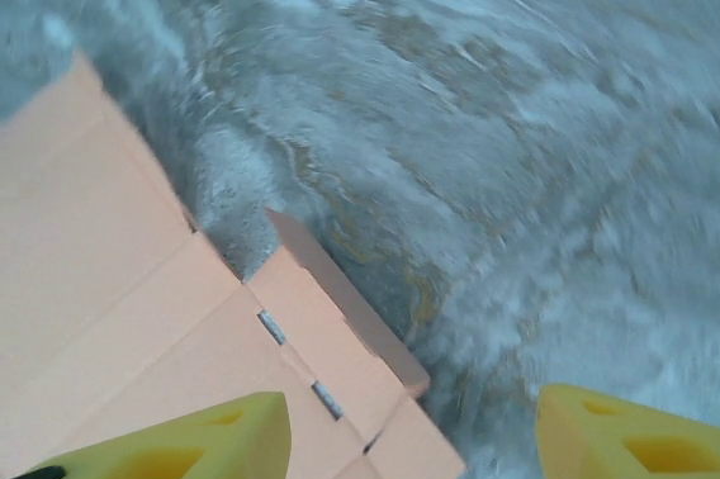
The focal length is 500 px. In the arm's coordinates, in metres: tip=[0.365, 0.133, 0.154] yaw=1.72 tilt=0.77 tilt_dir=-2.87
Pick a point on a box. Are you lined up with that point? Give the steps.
Box: pixel (127, 299)
Where the gripper would land if lowered vertically: (448, 396)
Gap right in the picture ≈ -0.166 m
Gap up in the picture ≈ 0.050 m
Picture right, in the arm's axes = (cos(yaw), sin(yaw)) = (cos(1.72), sin(1.72)) = (-0.149, 0.989)
Picture up, in the arm's axes = (-sin(yaw), cos(yaw)) = (-0.989, -0.149)
Move = gap right * picture right + gap up * picture up = -0.166 * (-0.149, 0.989) + 0.050 * (-0.989, -0.149) = (-0.025, -0.172) m
New position = tip + move = (0.365, 0.133) + (-0.025, -0.172) = (0.340, -0.039) m
Length of the move = sqrt((-0.025)^2 + (-0.172)^2) = 0.174 m
Lined up (within 0.02 m)? 0.174 >= 0.02, so no
